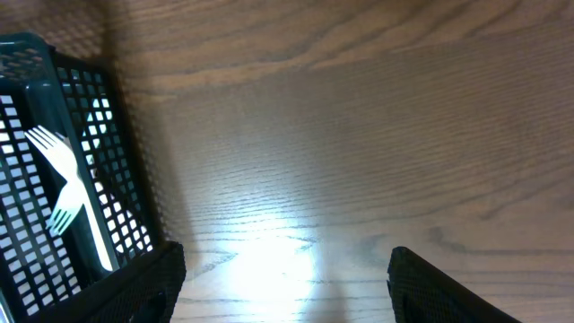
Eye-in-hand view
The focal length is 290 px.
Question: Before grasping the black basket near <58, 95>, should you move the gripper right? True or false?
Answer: False.

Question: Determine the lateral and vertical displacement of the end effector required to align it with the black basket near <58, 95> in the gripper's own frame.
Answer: Move the gripper 17.6 cm left and 2.4 cm up.

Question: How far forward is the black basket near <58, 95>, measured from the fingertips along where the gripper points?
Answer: Around 15.1 cm forward.

